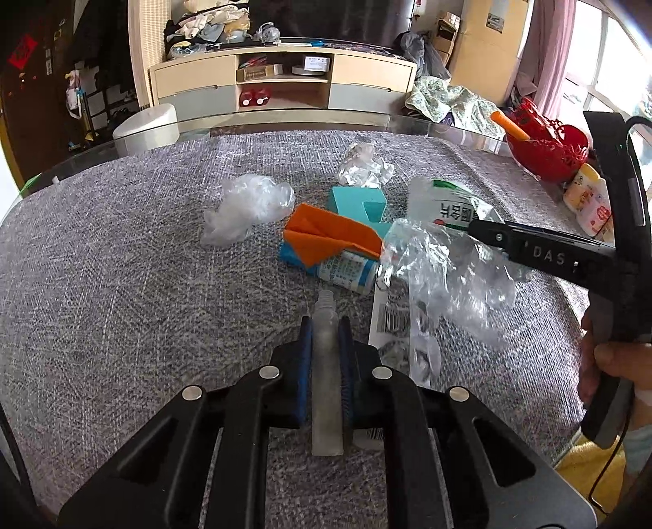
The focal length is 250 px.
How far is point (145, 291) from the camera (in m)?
0.127
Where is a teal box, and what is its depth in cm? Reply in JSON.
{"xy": [363, 204], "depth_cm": 16.7}
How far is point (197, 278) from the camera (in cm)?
13.8
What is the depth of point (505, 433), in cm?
4.3
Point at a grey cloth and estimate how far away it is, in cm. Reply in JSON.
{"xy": [118, 313], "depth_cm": 11.4}
